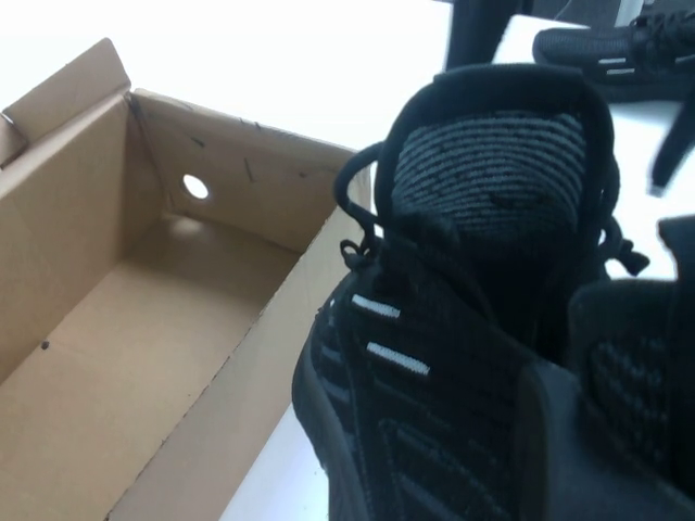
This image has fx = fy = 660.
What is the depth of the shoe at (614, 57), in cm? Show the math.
Physical span ≈ 7.6 cm
Edges: (613, 29), (616, 102)
Span in pixels = √((616 − 613)² + (102 − 29)²) = 73 px
Depth = focal length × physical span / span in pixels = 660 × 7.6 / 73 = 68.7 cm
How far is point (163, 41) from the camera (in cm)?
80.4
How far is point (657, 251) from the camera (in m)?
0.535
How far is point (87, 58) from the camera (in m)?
0.514
